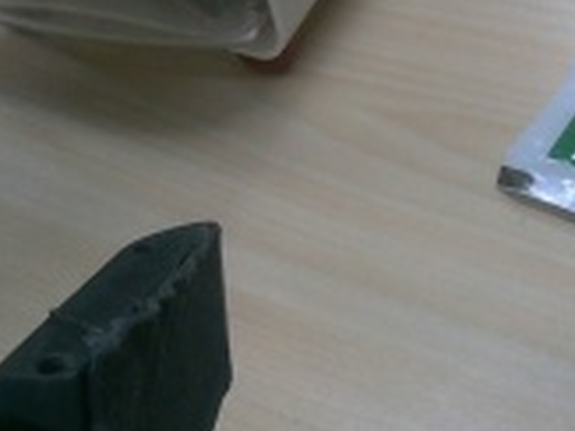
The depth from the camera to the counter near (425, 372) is 15 cm.
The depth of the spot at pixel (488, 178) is 18 cm.
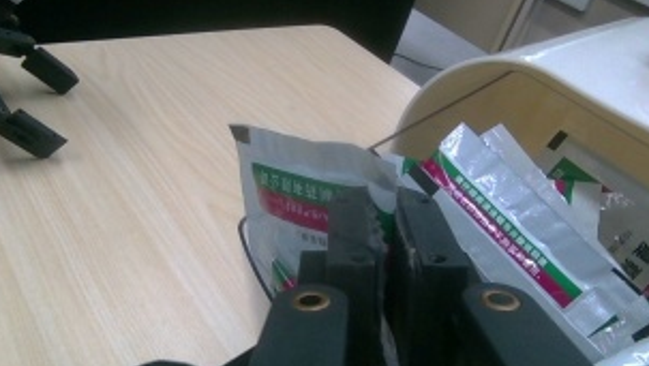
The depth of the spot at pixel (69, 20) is 93 cm.
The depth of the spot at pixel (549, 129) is 20 cm.
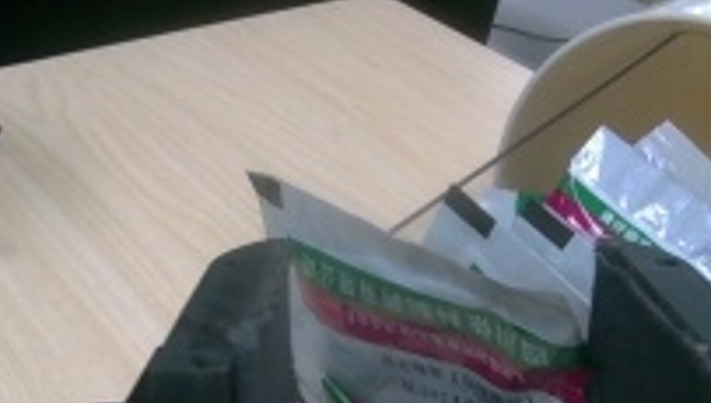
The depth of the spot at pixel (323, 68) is 57 cm.
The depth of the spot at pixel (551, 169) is 20 cm.
